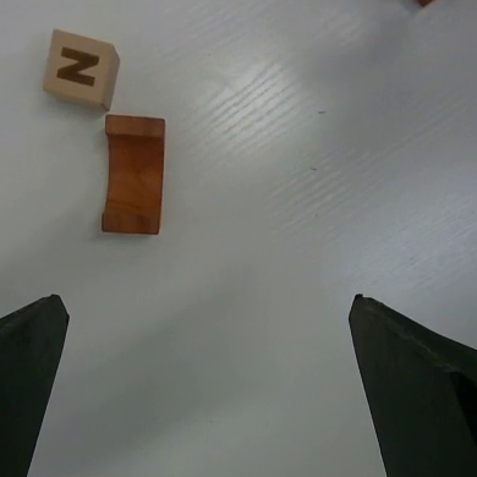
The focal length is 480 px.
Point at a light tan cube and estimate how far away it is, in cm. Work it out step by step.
Position in the image: (82, 65)
Edge pixels: (73, 100), (90, 37)
Size in pixels = √((90 − 73)² + (100 − 37)²) = 65 px
Real size ≈ 3.1 cm
Distance = focal length × real size ÷ size in pixels = 480 × 3.1 ÷ 65 = 22.9 cm
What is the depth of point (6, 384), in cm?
11.1
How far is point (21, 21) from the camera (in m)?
0.26
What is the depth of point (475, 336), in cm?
30.8
